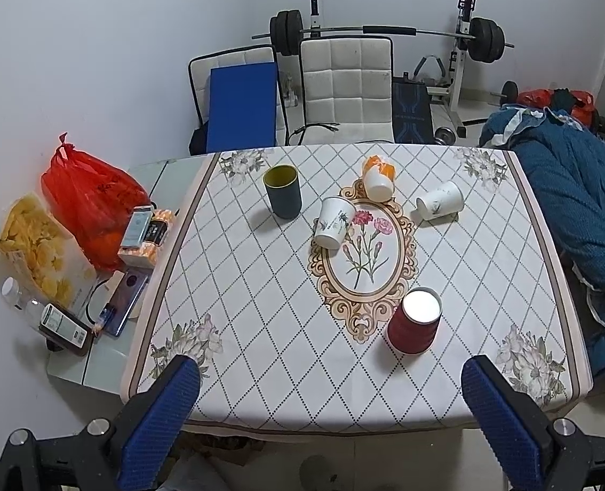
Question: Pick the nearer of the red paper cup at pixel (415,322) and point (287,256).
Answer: The red paper cup at pixel (415,322) sits closer.

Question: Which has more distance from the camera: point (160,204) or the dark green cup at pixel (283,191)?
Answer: Point (160,204), it's more distant.

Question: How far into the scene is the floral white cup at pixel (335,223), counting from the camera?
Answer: Estimated at 626 mm.

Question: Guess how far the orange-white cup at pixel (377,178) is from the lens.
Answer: 678 mm from the camera.

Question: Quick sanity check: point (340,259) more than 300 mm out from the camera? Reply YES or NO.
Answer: YES

